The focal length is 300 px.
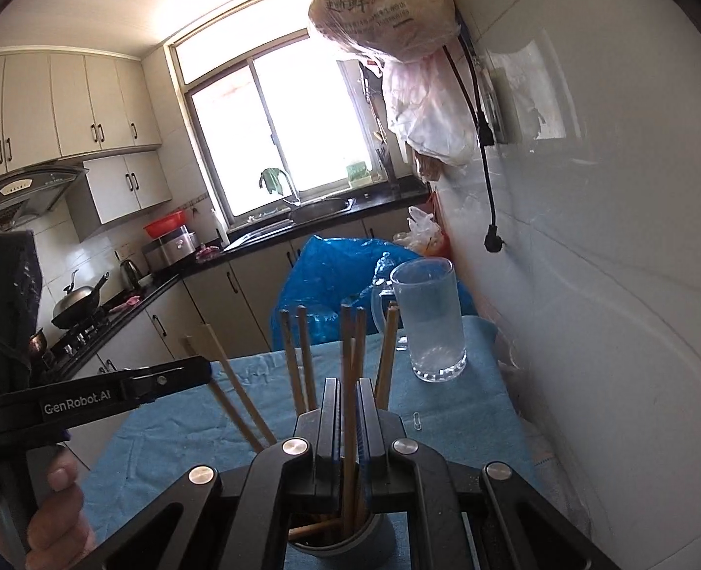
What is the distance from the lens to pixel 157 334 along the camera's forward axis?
127.4cm

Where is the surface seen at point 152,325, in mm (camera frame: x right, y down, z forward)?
(-988, 185, 1259)

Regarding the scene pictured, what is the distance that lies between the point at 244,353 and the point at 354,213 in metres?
1.085

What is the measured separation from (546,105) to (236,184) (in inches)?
82.59

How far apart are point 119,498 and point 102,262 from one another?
1.797 metres

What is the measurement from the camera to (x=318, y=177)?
191.4cm

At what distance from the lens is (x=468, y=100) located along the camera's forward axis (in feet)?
1.375

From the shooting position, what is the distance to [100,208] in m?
1.232

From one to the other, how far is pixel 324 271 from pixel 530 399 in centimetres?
57.3

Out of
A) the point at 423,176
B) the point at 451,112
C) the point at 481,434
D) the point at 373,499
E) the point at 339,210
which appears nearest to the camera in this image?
the point at 373,499

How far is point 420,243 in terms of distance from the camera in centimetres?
113.7

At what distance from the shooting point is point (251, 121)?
5.842ft

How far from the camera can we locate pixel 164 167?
180.6 cm

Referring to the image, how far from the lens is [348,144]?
1799mm

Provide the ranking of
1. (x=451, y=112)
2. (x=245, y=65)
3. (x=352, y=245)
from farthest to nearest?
(x=245, y=65) → (x=352, y=245) → (x=451, y=112)

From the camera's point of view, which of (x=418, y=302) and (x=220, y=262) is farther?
(x=220, y=262)

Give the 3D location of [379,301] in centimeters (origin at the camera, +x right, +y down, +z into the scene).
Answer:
(4.0, 2.3, 41.2)

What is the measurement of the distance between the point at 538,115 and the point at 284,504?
1.314 ft

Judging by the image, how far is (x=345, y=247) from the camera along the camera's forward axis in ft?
2.523

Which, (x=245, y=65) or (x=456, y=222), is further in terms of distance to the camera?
(x=245, y=65)

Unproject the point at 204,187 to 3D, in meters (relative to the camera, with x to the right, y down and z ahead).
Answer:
(-1.021, -0.705, 1.875)

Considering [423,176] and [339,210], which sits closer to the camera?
[423,176]

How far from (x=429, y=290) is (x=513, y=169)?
252 millimetres
